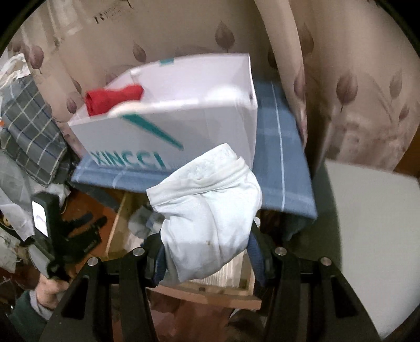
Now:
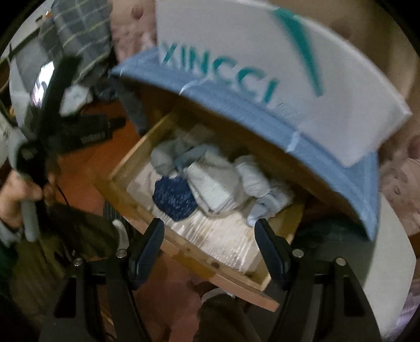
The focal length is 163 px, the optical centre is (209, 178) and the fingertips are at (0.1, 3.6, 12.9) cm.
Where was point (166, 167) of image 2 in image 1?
[142, 232]
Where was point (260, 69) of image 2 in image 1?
[144, 150]
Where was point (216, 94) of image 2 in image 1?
[134, 176]
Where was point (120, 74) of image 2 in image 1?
[78, 182]
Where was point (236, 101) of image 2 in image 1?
[148, 175]
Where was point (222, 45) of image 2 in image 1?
[118, 145]
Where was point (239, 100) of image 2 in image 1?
[151, 173]
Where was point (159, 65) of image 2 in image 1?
[98, 165]
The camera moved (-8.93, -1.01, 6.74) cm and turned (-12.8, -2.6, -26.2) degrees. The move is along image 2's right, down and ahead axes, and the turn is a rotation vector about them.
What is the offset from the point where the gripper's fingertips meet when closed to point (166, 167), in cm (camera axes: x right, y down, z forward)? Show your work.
Match in image 1: (142, 232)
Lens distortion: too large to triangulate
Depth: about 34.1 cm
Right of the camera: about -9.2 cm
Down from the camera: about -2.4 cm
Offset = (right, down, depth) - fingertips = (-9.2, -2.4, 34.1) - (0.1, 3.6, 12.9) = (-9.3, -6.0, 21.2) cm
Would the fingertips close on that exact spot? no
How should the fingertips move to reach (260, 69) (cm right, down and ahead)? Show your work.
Match in image 1: (144, 150)
Lens distortion: too large to triangulate
Depth: about 12.2 cm
Right of the camera: about 4.8 cm
Down from the camera: about -10.2 cm
Offset = (right, down, depth) - fingertips = (4.8, -10.2, 12.2) - (0.1, 3.6, 12.9) = (4.7, -13.8, -0.7) cm
Would the fingertips close on that exact spot? no
